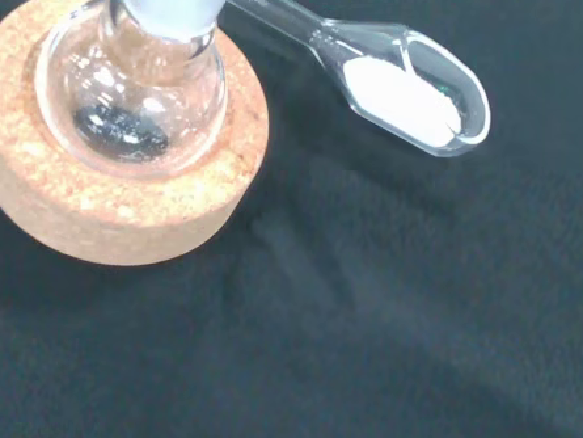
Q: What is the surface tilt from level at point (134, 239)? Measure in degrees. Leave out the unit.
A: 88
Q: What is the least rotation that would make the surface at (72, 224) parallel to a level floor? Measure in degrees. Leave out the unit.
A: 89
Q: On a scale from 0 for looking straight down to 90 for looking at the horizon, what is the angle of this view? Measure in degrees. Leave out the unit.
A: 33
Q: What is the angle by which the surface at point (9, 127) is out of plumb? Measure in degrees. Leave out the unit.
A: 86
